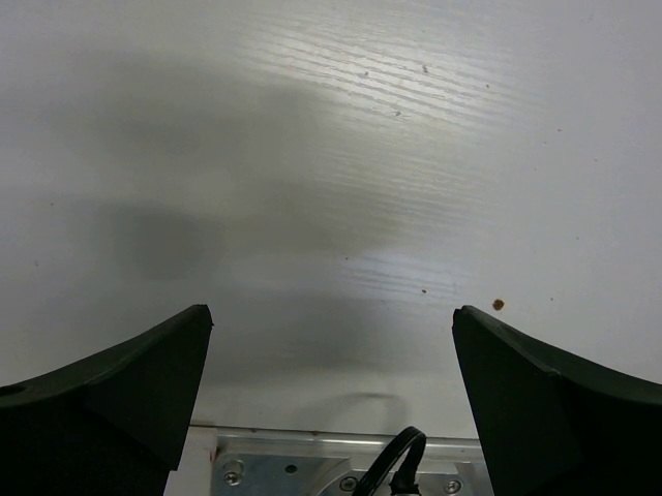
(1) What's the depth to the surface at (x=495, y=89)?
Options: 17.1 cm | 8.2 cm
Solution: 17.1 cm
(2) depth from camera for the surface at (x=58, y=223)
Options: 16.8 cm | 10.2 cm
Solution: 16.8 cm
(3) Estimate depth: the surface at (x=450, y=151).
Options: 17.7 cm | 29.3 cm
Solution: 17.7 cm
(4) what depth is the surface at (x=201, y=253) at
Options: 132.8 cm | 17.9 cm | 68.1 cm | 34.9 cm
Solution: 17.9 cm
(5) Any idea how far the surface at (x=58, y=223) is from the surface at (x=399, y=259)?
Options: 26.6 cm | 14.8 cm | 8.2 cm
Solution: 14.8 cm
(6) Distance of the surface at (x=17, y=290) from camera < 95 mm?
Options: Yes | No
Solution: No
